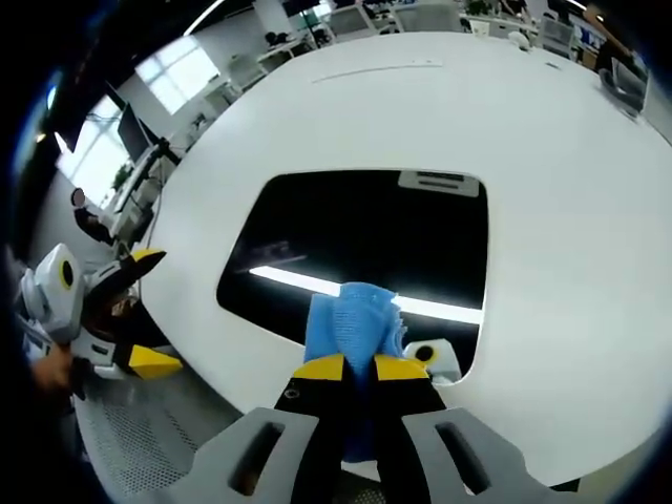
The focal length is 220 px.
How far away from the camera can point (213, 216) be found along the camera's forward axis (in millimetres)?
269

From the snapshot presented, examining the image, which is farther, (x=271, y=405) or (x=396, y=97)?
(x=396, y=97)

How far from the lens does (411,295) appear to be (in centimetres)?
13.7

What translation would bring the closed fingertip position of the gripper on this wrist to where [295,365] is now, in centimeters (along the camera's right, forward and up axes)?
(-5.1, 1.8, -2.6)

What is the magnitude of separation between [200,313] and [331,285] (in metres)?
0.166

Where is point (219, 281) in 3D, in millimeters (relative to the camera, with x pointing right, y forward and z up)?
(-135, 201, -27)

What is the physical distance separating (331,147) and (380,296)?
7.91 inches

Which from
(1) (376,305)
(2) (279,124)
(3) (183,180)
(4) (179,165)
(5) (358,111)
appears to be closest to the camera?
(1) (376,305)

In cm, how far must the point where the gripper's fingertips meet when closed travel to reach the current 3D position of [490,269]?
9.8

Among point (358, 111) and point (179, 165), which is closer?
point (358, 111)

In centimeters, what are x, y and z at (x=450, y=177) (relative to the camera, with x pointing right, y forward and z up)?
(8.6, 16.4, 6.6)

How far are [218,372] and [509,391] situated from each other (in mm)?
237

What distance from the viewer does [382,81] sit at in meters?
0.305

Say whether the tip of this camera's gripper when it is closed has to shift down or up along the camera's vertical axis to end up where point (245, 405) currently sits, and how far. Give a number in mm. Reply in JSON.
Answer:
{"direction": "down", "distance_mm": 72}

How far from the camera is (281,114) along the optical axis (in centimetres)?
35.6

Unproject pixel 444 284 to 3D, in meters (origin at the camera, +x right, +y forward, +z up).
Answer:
(0.061, 0.132, -0.018)

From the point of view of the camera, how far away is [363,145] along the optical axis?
22.6 centimetres

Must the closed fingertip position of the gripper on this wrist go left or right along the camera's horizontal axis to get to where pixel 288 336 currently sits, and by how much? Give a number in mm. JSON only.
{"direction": "left", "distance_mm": 57}

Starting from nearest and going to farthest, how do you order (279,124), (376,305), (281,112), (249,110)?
(376,305), (279,124), (281,112), (249,110)

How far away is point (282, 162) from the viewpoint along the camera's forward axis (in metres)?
0.263

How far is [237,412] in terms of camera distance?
0.138 m

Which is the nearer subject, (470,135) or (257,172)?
(470,135)

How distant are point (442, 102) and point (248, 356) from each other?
0.369 m

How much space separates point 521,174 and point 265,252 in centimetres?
25.3

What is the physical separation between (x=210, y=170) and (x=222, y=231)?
219mm

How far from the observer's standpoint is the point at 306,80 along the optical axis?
446mm

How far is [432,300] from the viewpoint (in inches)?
5.14
